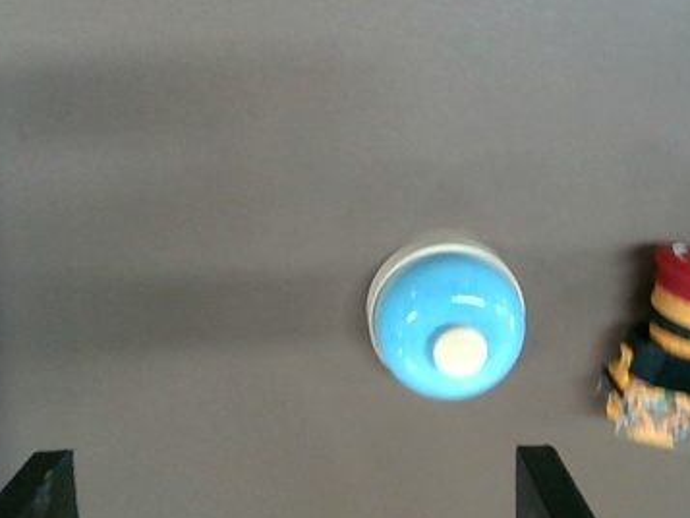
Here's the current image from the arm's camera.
Operator: depth from camera for the small figurine at (673,350)
No need to be exact. Write numbers in words.
Robot: Thirty centimetres.
Operator: The blue bell at (447,317) closer than 20 centimetres to the lens?
Robot: No.
Operator: Measure the straight-line distance from the blue bell at (447,317) to the small figurine at (673,350). No need to be exact. Write numbers in words.
Robot: Ten centimetres.
Operator: From the camera, how far is point (321,29)? No need to be exact. Write numbers in words.
Robot: Twenty-eight centimetres.
Operator: Estimate the distance from the camera to point (598,401). No need to be exact. Write numbers in words.
Robot: Thirty-four centimetres.
